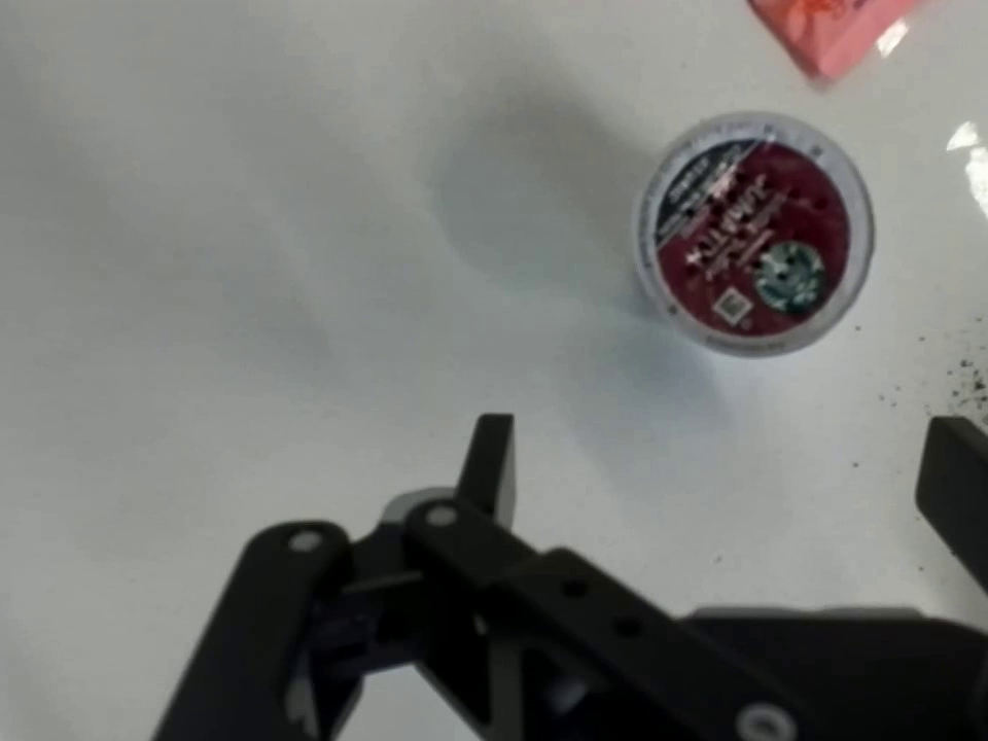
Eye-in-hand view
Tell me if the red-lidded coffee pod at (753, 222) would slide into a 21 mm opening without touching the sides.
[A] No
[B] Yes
[A]
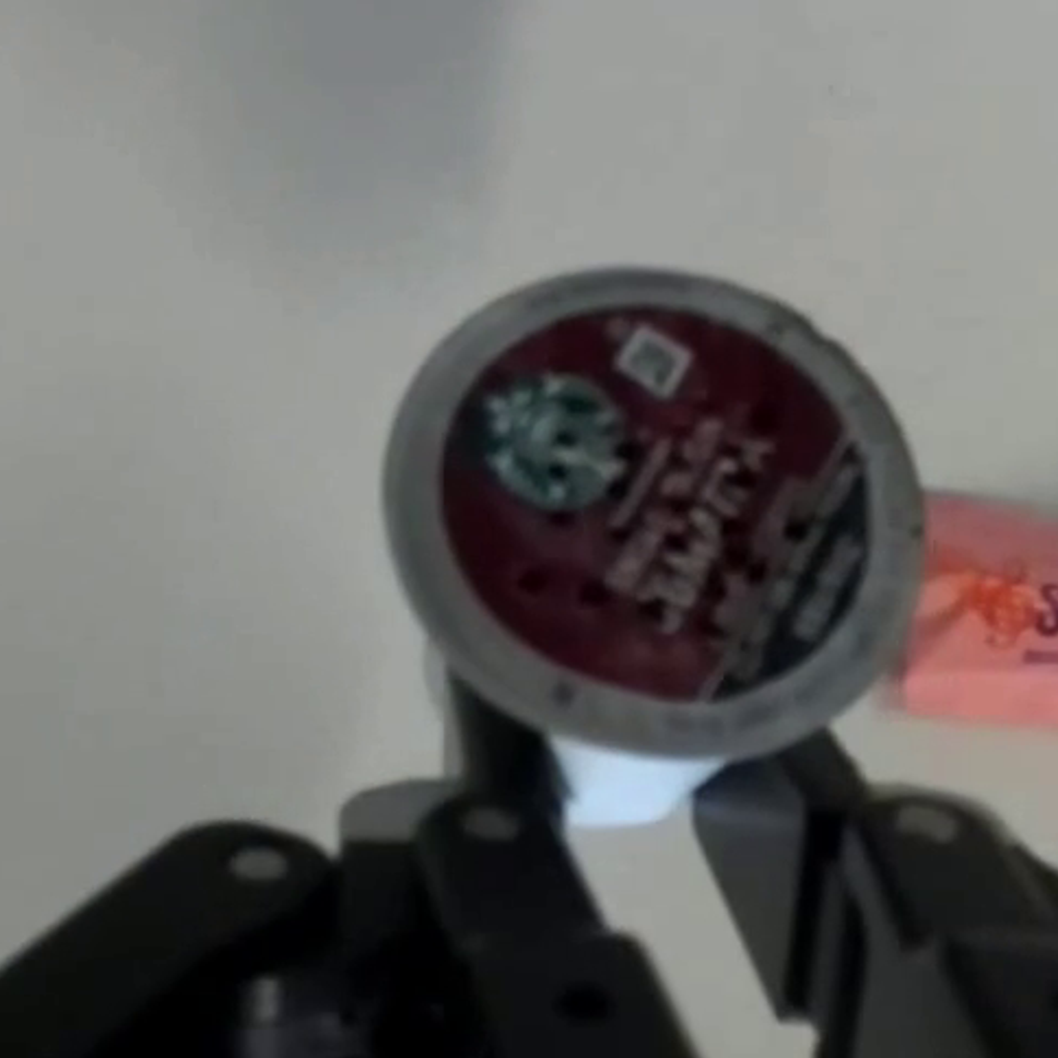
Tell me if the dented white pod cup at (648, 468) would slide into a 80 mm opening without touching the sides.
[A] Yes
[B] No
[A]
